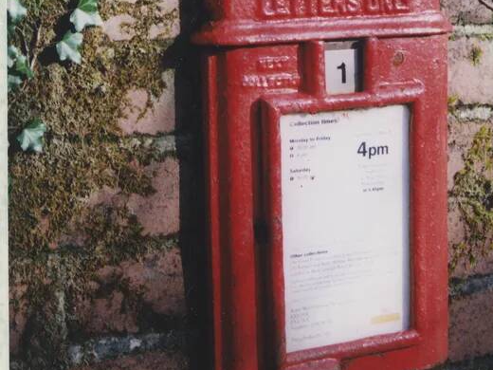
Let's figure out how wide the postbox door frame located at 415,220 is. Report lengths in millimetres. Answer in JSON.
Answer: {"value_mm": 127}
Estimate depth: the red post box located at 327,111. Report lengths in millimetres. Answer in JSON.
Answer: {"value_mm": 988}
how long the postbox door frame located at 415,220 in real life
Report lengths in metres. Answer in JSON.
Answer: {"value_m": 0.212}
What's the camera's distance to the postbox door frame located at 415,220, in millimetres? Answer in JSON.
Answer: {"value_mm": 1026}
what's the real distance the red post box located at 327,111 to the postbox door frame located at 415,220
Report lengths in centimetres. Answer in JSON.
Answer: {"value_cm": 12.4}
